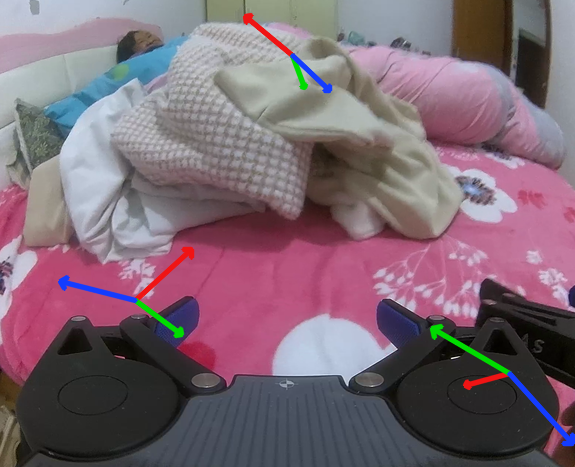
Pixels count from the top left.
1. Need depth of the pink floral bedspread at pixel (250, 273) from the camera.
31.3 cm
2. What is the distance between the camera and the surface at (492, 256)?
32.2 cm
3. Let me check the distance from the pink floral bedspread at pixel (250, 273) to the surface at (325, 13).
206.1 cm
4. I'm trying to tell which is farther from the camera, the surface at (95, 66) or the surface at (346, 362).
The surface at (95, 66)
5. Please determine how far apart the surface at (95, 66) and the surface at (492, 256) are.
134.8 cm
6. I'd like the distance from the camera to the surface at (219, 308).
27.0 cm
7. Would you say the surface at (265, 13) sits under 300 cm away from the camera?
Yep
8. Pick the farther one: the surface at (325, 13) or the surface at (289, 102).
The surface at (325, 13)
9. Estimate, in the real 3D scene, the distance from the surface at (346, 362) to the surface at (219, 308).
13.6 cm
